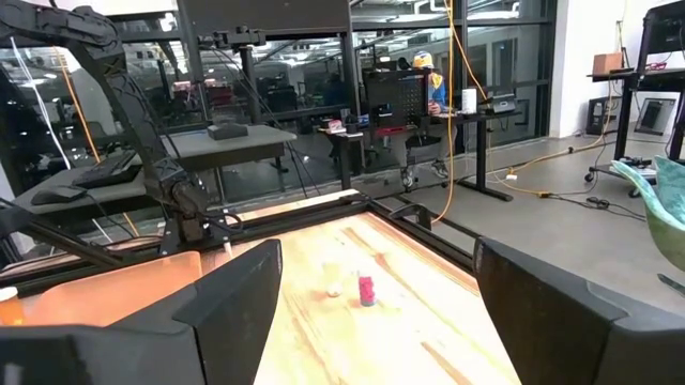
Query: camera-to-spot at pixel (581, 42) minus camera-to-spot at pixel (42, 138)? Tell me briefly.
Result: Just about 1.42 m.
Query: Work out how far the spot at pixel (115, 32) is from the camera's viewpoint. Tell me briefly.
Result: I'd say 0.50 m.
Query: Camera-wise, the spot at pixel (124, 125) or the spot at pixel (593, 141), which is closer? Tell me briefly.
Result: The spot at pixel (124, 125) is the nearer one.
